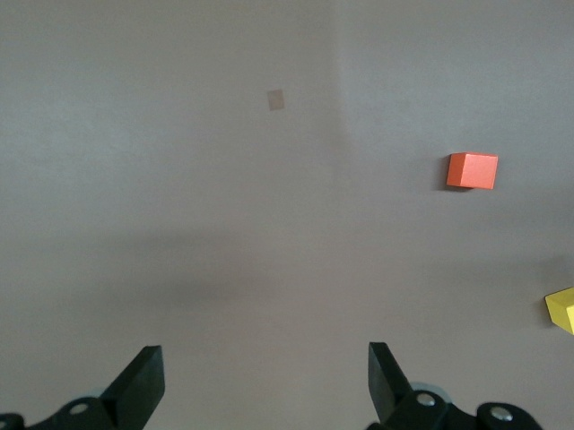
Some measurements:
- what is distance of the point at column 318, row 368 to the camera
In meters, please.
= 0.590
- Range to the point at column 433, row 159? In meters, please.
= 0.542
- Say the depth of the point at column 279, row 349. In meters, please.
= 0.587
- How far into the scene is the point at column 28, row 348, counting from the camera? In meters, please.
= 0.593
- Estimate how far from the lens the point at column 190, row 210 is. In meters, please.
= 0.558
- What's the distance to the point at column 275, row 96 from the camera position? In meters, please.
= 0.533
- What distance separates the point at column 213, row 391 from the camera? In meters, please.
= 0.599
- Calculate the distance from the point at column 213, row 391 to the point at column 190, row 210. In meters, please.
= 0.318
